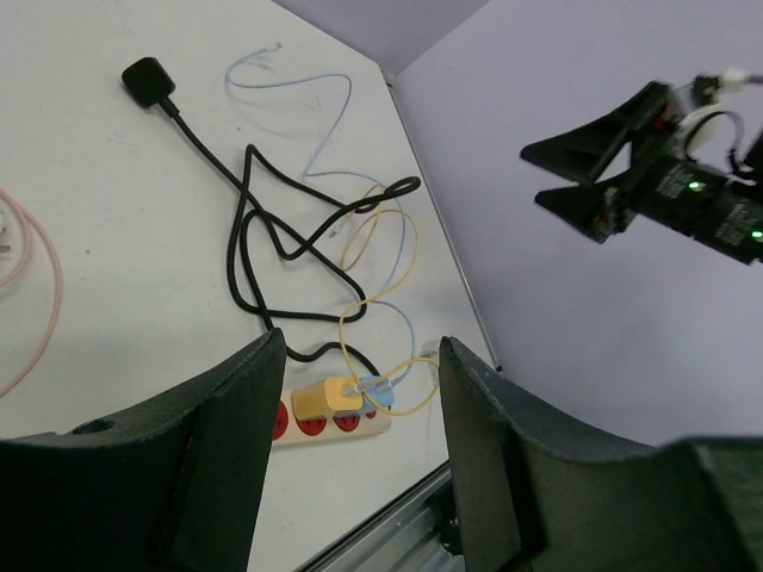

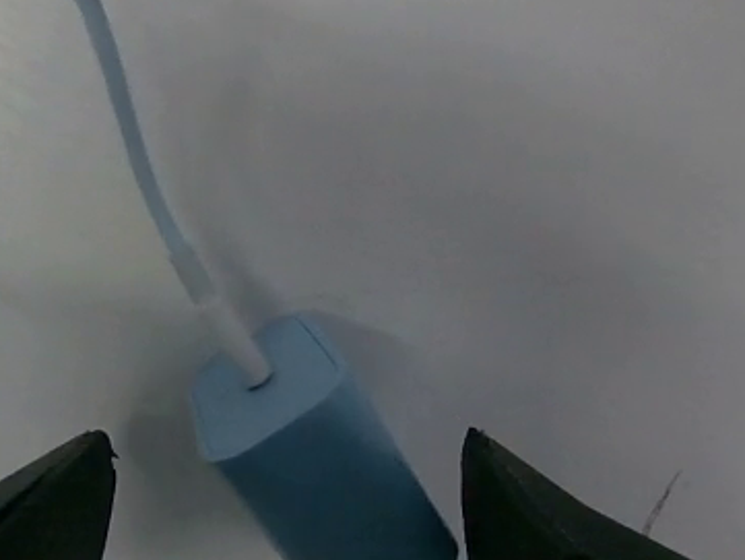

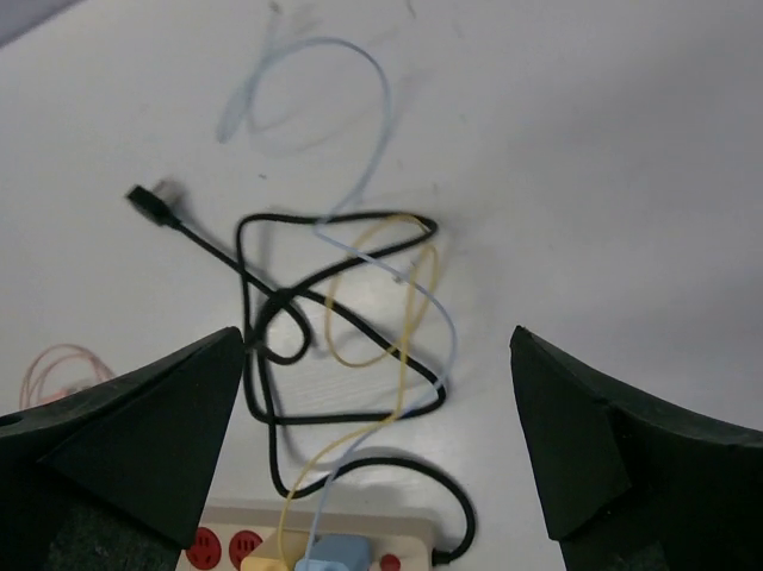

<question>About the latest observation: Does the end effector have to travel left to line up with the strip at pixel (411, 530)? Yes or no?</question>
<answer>no</answer>
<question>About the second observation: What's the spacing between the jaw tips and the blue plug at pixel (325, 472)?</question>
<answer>approximately 1.1 inches</answer>
